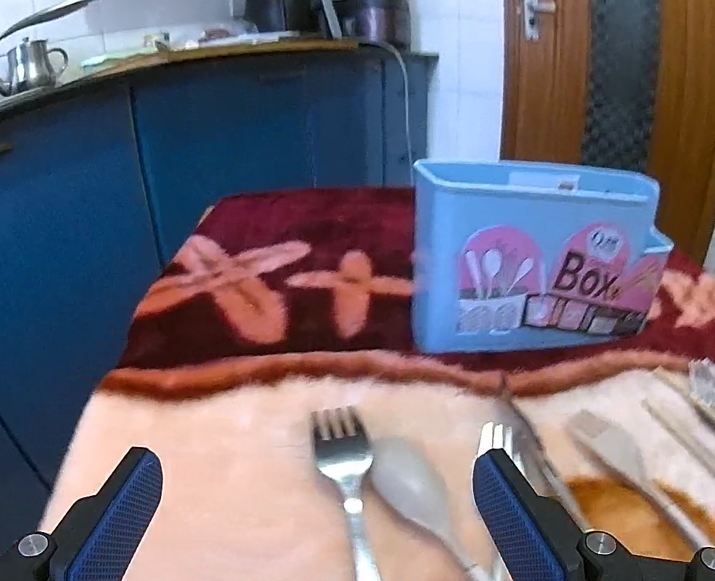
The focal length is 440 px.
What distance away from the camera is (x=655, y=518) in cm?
15.5

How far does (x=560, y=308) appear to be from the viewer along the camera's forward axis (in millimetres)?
262

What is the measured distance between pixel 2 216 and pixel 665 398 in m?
0.724

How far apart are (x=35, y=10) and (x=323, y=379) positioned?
1.156 metres

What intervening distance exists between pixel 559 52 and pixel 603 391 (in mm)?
1384

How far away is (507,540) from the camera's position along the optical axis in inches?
3.27

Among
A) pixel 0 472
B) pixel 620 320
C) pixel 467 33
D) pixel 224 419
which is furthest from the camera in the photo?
pixel 467 33

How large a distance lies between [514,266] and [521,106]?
133.9 cm

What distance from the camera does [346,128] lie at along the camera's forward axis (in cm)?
113.1

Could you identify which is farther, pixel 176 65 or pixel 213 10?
pixel 213 10

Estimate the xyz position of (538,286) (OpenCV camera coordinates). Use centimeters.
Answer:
(11.1, -0.4, 25.2)

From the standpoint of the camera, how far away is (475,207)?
228 millimetres

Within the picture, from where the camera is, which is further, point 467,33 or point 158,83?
point 467,33

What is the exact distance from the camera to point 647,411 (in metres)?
0.217

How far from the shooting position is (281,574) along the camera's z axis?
0.146 meters

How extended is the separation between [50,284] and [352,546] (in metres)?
0.597

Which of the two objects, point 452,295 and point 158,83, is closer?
point 452,295

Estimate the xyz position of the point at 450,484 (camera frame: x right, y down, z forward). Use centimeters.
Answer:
(4.4, 8.8, 18.5)

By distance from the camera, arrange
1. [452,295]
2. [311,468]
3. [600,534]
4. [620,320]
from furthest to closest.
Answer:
1. [620,320]
2. [452,295]
3. [311,468]
4. [600,534]

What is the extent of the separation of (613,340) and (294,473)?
9.52 inches

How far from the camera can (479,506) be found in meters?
0.102

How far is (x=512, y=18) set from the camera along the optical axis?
4.020 ft

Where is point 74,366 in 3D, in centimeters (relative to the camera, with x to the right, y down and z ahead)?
(-45.7, 11.4, 59.4)
